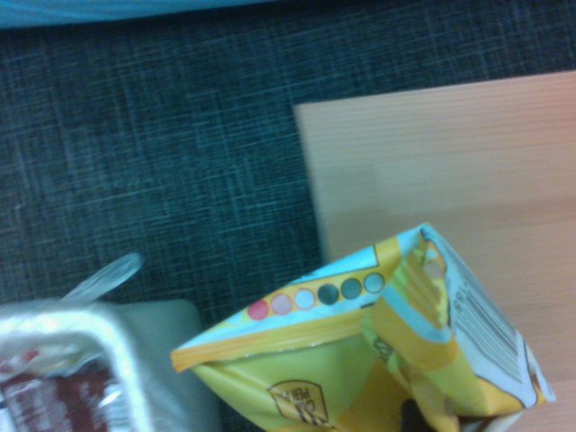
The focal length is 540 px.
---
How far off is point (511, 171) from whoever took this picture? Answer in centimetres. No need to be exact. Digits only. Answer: 30
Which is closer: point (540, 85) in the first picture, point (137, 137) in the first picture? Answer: point (540, 85) in the first picture
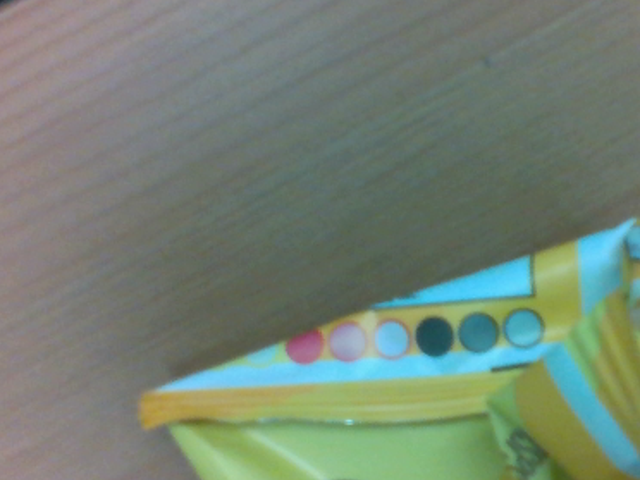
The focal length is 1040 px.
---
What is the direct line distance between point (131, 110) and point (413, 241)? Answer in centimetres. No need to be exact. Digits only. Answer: 4
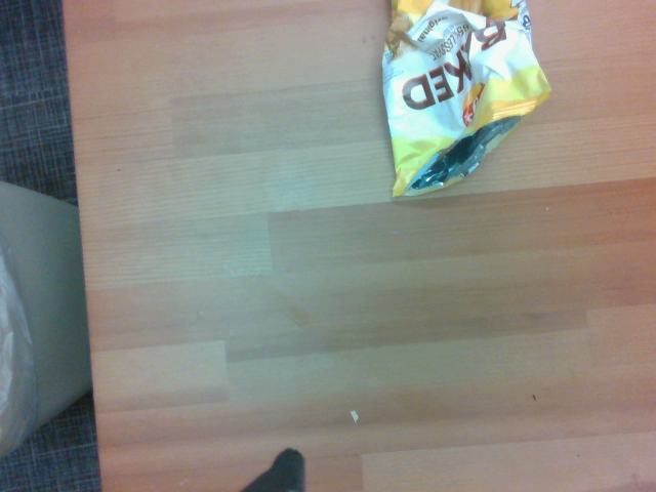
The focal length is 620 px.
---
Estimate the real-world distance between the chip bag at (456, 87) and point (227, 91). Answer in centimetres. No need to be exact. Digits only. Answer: 16
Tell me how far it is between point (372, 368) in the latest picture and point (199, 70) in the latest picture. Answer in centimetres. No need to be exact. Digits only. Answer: 24
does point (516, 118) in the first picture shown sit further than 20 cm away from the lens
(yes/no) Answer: yes
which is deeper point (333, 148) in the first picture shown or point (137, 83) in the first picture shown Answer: point (137, 83) in the first picture shown
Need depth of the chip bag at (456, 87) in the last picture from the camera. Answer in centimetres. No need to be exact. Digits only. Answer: 40
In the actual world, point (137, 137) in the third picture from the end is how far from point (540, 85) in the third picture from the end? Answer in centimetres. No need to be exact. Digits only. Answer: 29
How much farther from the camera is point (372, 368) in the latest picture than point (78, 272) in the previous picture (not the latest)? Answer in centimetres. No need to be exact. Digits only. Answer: 27
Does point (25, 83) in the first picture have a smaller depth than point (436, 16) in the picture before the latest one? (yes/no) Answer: no
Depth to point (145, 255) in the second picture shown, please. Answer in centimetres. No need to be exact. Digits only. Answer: 15
